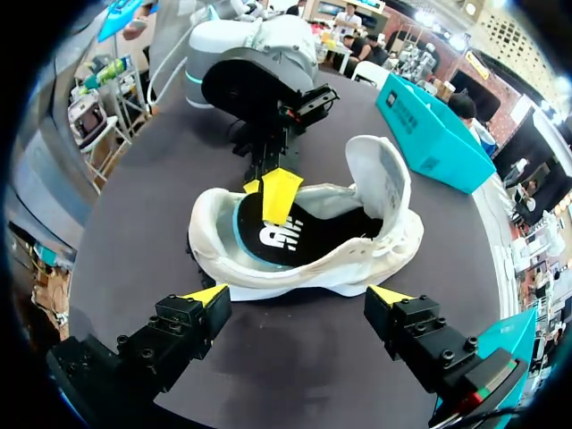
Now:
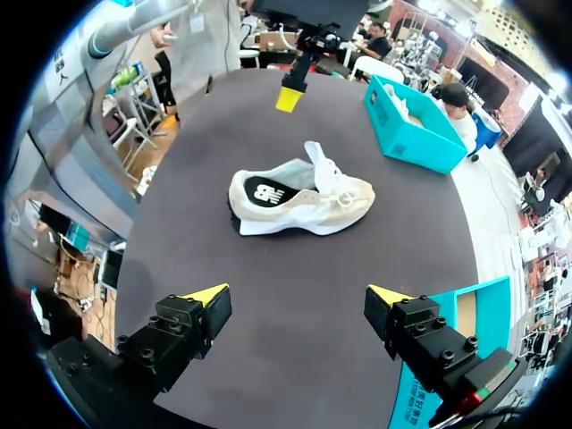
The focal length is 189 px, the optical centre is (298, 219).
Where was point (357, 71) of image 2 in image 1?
[357, 76]
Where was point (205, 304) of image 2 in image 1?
on the gripper
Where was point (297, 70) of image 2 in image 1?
moved
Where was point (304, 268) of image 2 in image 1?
[326, 349]
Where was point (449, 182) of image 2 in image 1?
[471, 203]
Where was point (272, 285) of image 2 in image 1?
[277, 377]
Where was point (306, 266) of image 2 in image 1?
[329, 346]
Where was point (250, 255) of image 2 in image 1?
[238, 333]
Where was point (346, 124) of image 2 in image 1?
[363, 128]
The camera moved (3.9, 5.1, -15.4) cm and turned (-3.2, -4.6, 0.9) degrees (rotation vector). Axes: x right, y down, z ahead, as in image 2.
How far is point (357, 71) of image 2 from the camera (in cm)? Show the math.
Same point in image 1: (357, 76)
Lens distortion: too large to triangulate
Depth by eye ≈ 122.1 cm
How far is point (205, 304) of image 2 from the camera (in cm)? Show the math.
Same point in image 1: it moves with the camera, so can't triangulate
Depth by eye ≈ 7.5 cm
